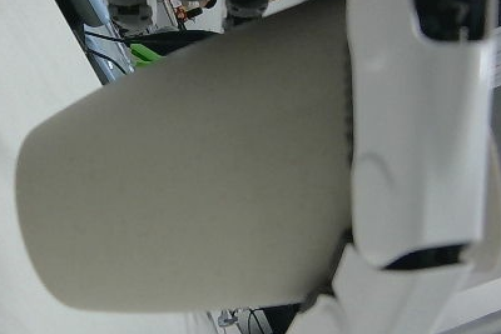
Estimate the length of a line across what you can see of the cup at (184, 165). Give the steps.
Physical span ≈ 5.6 cm
Opposite edges: (174, 53), (198, 309)
Apparent span = √((198 - 174)² + (309 - 53)²) = 257 px
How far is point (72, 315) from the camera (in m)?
0.334
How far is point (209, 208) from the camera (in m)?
0.112
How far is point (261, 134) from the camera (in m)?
0.108
